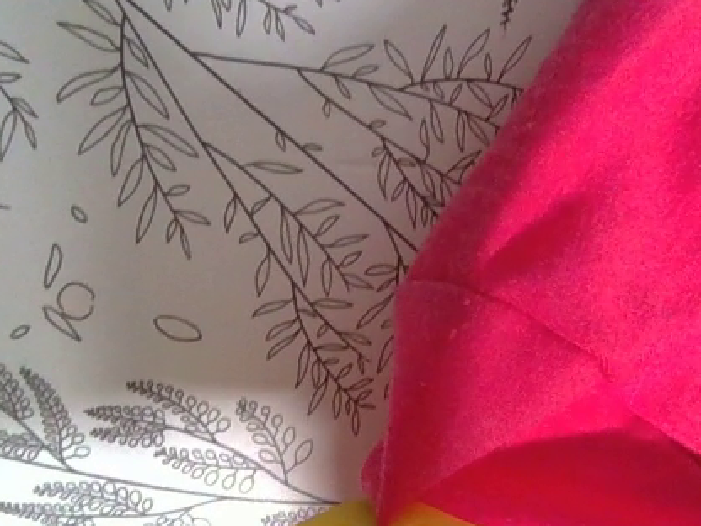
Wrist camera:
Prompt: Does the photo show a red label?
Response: No

